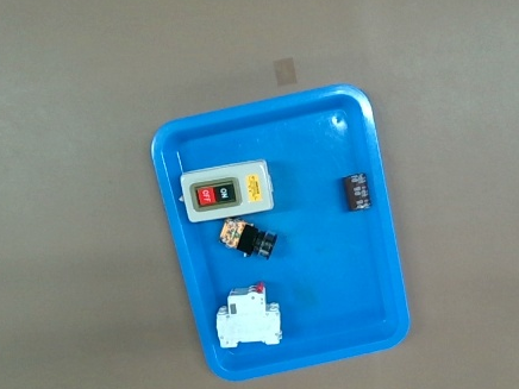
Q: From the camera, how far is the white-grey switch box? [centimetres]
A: ~52.3 centimeters.
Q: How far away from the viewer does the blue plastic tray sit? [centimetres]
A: ~60.8 centimeters.
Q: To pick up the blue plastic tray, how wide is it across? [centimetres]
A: ~26.5 centimeters.
